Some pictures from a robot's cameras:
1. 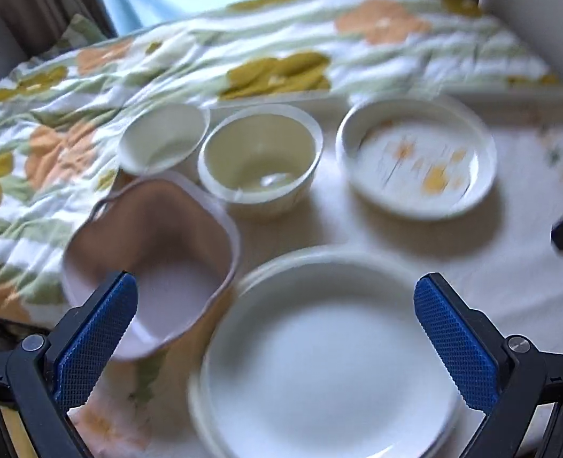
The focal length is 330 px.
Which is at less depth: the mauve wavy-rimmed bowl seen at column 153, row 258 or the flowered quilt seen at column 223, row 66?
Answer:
It looks like the mauve wavy-rimmed bowl is nearer.
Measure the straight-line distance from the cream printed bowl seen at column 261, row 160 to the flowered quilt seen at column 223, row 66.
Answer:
Around 579 millimetres, point to point.
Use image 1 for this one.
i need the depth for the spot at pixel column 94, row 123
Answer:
Roughly 762 millimetres from the viewpoint.
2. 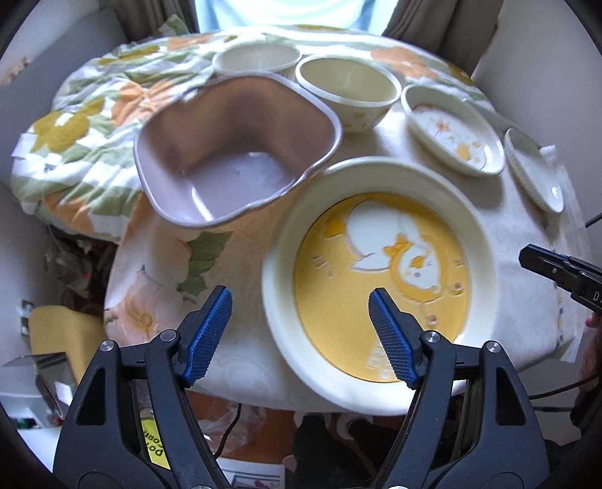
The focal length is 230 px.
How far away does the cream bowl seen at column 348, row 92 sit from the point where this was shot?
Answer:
Somewhere near 244 millimetres.
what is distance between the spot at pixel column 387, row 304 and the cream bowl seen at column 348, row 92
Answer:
Best guess: 254 millimetres.
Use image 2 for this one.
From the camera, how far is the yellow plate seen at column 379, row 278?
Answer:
Depth: 156 millimetres.
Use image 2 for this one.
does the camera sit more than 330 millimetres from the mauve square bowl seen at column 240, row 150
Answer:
No
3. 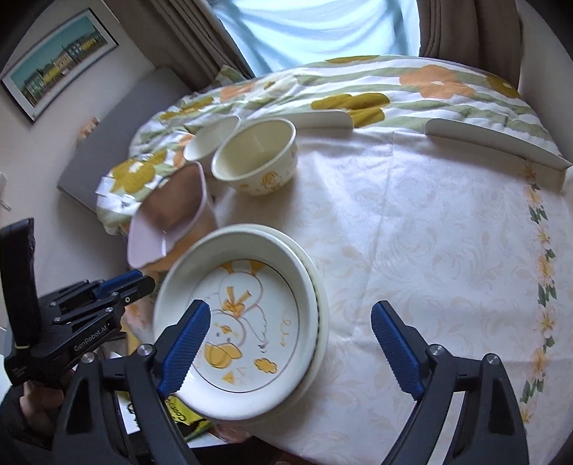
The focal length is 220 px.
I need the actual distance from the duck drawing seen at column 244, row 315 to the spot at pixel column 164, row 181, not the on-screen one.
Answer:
Close to 249 millimetres.
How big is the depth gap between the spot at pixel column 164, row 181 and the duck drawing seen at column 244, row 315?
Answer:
Around 115 millimetres deeper.
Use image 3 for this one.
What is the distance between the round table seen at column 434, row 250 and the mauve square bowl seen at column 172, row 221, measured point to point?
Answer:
Straight line: 373 millimetres.
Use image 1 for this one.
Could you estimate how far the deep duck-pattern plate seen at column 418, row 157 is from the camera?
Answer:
It's 336 millimetres away.
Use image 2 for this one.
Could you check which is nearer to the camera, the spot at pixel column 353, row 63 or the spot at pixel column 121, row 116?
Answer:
The spot at pixel column 353, row 63, it seems.
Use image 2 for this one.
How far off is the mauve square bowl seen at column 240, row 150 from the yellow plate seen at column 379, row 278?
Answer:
About 172 millimetres apart.
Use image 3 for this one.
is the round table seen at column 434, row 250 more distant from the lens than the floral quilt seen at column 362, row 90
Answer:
No
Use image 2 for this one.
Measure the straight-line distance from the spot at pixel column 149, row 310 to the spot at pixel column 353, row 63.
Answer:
Roughly 330 millimetres.
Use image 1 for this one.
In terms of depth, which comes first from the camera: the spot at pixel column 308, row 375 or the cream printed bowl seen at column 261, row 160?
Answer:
The spot at pixel column 308, row 375, I think.
